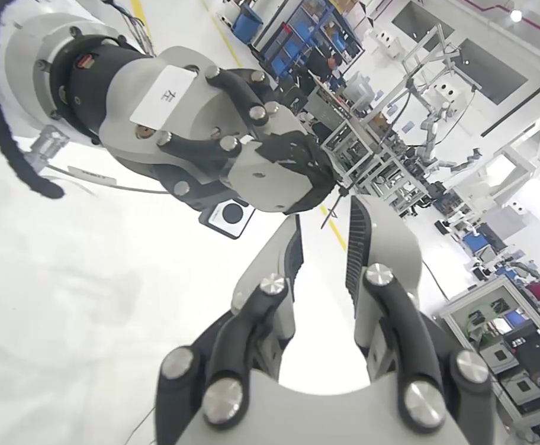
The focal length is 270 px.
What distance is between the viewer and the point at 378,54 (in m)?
5.071

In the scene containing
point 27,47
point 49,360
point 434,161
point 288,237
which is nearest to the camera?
point 288,237

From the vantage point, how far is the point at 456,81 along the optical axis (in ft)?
12.913

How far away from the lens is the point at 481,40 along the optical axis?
14.786ft

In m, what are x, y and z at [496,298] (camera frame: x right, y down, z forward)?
(2.531, 0.862, 2.498)

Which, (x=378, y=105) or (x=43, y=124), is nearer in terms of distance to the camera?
(x=43, y=124)

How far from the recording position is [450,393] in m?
0.057

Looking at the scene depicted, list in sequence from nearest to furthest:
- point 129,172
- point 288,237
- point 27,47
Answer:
point 288,237, point 27,47, point 129,172

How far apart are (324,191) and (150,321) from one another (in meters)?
0.324

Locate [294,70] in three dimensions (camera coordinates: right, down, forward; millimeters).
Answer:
(415, -2388, 4041)

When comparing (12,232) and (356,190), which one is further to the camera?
(356,190)

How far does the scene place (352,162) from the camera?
431.0 centimetres

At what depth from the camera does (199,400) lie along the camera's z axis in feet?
0.225

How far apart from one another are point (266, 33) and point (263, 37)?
77 mm

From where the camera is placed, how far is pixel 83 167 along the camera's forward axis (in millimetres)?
456

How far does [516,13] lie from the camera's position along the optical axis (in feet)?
12.291

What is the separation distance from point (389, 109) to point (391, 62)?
56.45 inches

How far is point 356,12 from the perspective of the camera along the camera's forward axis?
14.456ft

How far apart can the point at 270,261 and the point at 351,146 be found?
185.47 inches

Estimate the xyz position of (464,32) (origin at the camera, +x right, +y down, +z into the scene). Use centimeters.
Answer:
(408.8, -402.5, 469.4)

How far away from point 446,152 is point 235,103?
5693mm

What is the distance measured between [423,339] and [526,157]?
7229 millimetres

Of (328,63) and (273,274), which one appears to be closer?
(273,274)
